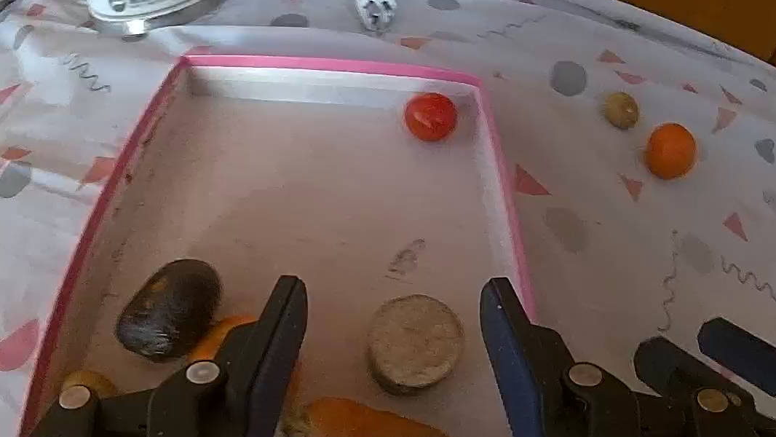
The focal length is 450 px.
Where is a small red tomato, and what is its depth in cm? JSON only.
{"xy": [429, 116], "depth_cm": 24.6}
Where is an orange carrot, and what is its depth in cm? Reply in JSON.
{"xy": [373, 424], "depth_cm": 13.8}
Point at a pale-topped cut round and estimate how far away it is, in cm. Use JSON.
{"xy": [415, 342], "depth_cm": 15.0}
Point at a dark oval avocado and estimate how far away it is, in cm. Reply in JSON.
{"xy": [168, 308], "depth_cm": 13.9}
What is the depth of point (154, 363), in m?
0.154
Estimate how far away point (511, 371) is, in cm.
8.7
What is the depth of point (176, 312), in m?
0.139
